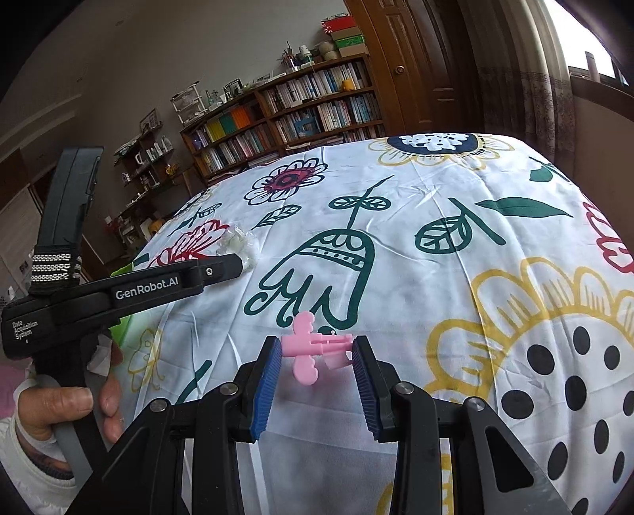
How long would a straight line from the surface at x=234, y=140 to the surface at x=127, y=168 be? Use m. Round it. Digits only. 1.5
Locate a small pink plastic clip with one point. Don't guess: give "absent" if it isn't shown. x=307, y=344
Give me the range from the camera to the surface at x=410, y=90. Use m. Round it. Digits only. 1.3
